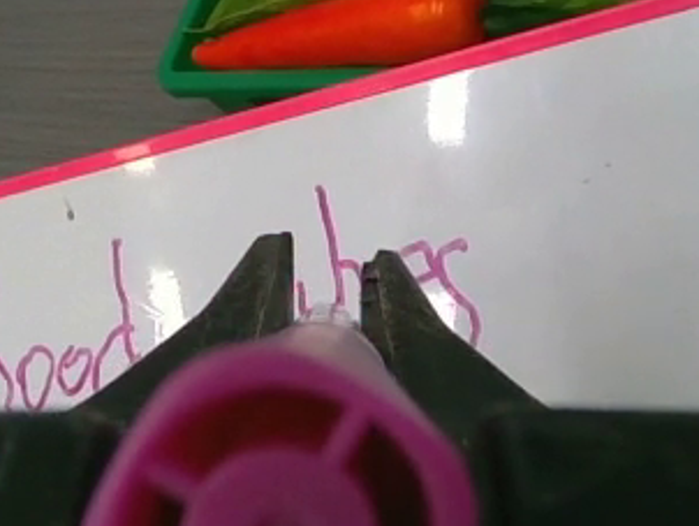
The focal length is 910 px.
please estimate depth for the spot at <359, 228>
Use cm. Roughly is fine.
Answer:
Depth: 27 centimeters.
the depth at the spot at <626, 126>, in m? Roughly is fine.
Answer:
Around 0.24 meters.
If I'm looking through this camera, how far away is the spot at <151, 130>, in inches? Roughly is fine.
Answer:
23 inches, roughly.
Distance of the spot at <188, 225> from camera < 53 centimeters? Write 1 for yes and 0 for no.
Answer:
1
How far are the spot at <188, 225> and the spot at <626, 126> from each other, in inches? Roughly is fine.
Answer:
Around 5 inches.
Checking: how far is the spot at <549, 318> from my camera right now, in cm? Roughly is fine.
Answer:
Around 25 centimeters.
